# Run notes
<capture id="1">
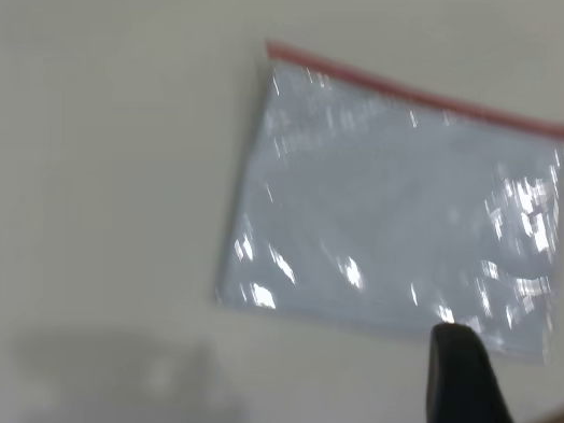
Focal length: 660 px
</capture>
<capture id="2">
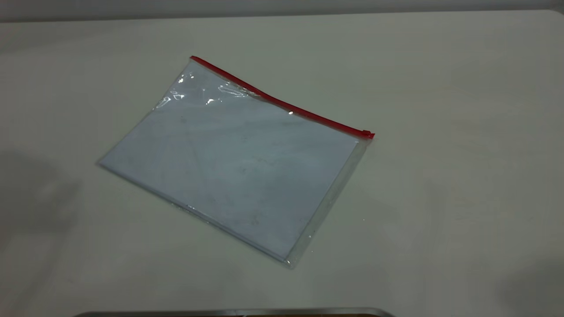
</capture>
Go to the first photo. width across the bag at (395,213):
12.5 in
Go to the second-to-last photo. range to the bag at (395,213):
23.9 in
